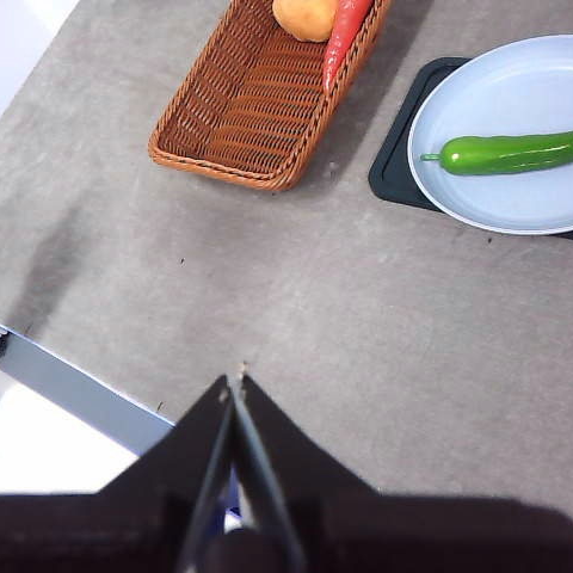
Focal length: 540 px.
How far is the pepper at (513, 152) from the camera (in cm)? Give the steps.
Actual size ≈ 2.9 cm
Edge pixels: (512, 136), (516, 173)
Apparent size = √((516 − 512)² + (173 − 136)²) = 37 px
Depth = focal length × actual size / apparent size = 540 × 2.9 / 37 = 42.3 cm
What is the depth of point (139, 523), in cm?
5.4
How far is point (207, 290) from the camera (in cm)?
54.8
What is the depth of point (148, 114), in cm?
70.7
